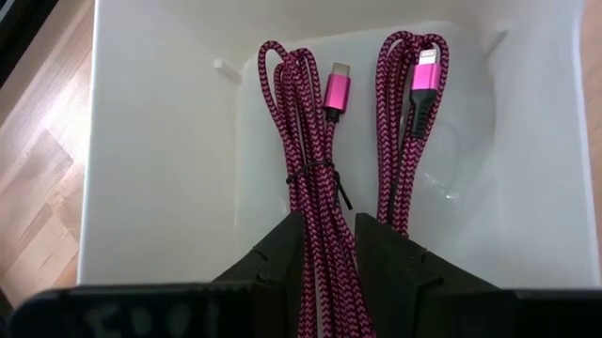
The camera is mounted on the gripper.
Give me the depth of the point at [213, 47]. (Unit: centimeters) 14.2 cm
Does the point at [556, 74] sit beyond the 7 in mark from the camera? no
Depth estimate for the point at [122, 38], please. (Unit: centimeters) 10.0 cm
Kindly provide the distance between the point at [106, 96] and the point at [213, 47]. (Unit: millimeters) 62 mm
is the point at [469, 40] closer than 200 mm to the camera yes
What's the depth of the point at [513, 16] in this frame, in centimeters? 12.7 cm
